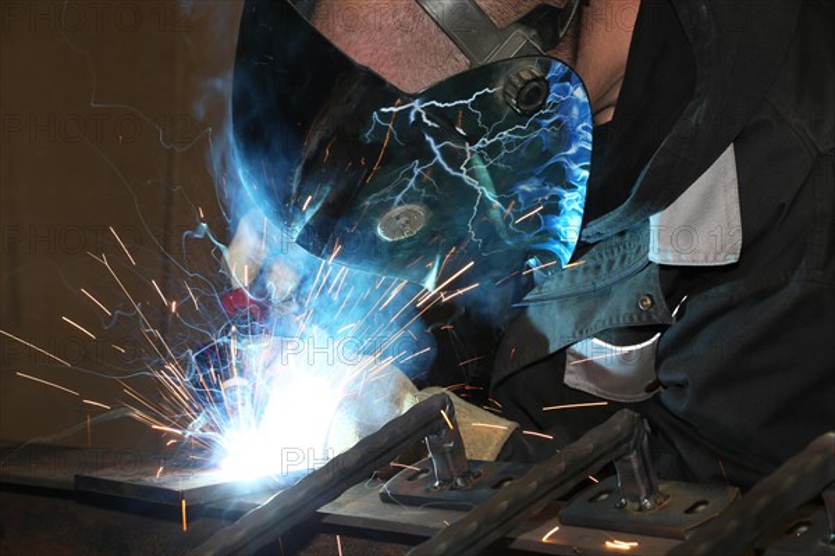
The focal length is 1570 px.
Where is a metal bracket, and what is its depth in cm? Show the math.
Pixel: (650, 520)
Endpoints: (560, 513), (738, 495)
Size in pixels = √((738 − 560)² + (513 − 495)²) = 179 px
Actual size ≈ 15.0 cm
Depth = focal length × actual size / size in pixels = 1570 × 15.0 / 179 = 131.6 cm
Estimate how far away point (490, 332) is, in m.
1.948
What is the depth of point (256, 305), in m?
1.944
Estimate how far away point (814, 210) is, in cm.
157.0
